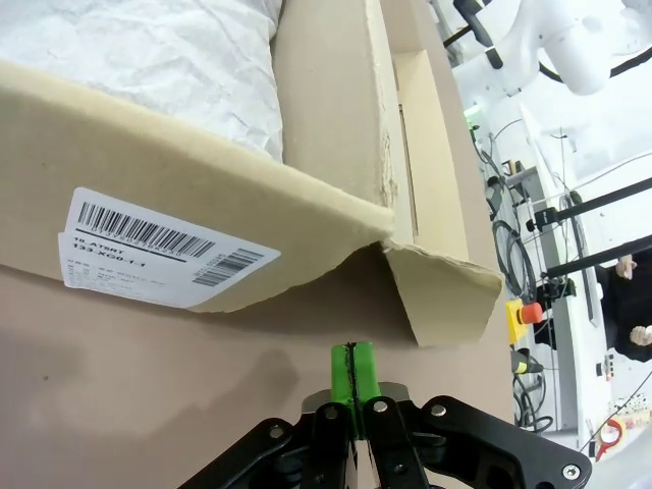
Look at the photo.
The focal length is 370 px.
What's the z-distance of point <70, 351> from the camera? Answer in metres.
Somewhere near 0.120 metres.
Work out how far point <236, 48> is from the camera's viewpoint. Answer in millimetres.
108 millimetres or so.
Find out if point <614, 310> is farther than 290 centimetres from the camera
no
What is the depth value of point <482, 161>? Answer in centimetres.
Maybe 83.8 centimetres.
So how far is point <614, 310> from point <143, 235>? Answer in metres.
Straight line: 1.839 metres.
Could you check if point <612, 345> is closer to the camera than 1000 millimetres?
no
